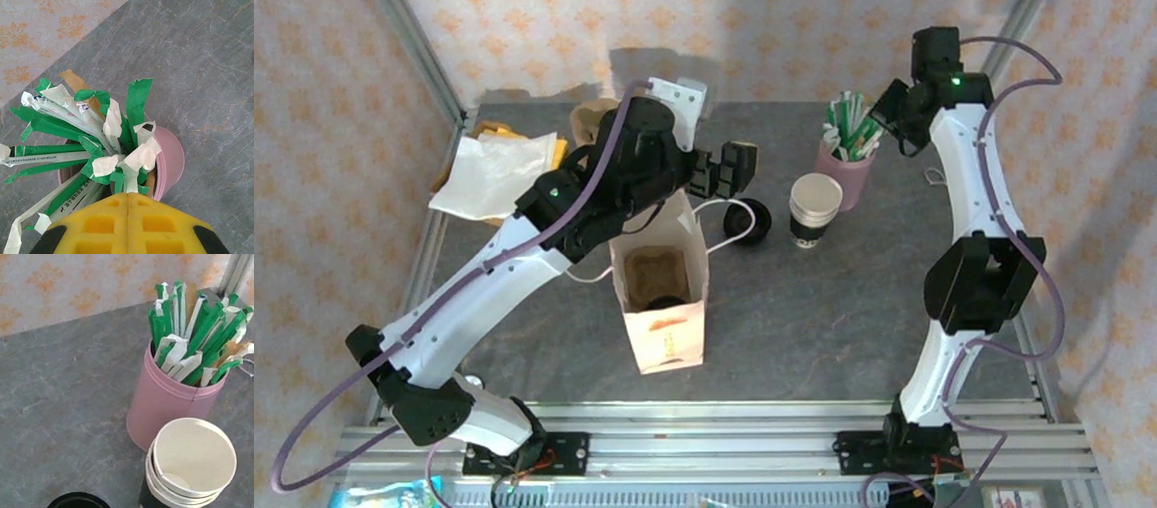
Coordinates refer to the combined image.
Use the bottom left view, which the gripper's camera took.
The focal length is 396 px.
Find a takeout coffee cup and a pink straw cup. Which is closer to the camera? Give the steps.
Takeout coffee cup: pixel (186, 475), depth ≈ 39.9 cm
Pink straw cup: pixel (171, 406), depth ≈ 47.3 cm
Compare the depths: 39.9 < 47.3
Closer to the camera: takeout coffee cup
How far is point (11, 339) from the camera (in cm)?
64.8
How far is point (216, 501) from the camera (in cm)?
53.1
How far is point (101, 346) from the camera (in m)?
0.678
